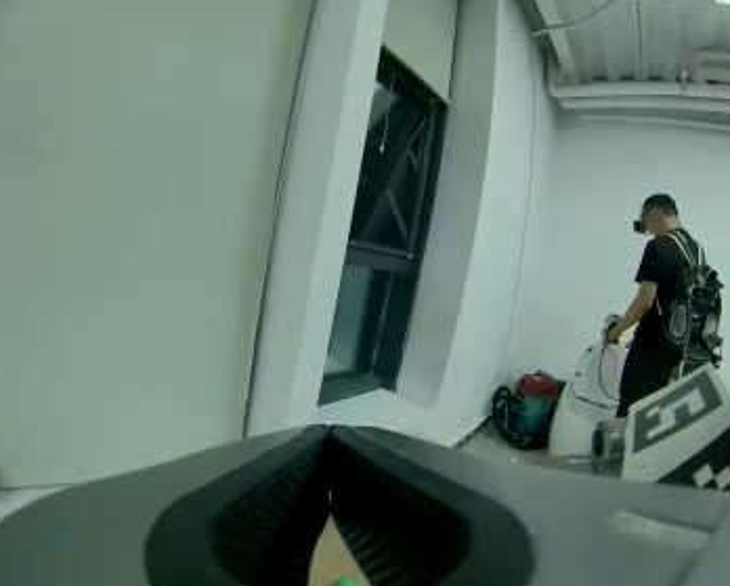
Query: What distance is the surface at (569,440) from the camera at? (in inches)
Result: Around 72.5 inches.
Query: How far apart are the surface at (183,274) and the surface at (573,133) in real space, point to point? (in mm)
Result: Around 2984 millimetres.
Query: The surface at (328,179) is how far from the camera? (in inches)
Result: Around 26.5 inches.
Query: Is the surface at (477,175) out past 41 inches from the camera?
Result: Yep.
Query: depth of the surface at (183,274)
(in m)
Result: Around 0.663 metres.
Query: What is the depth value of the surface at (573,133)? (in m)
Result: Around 2.231 metres.
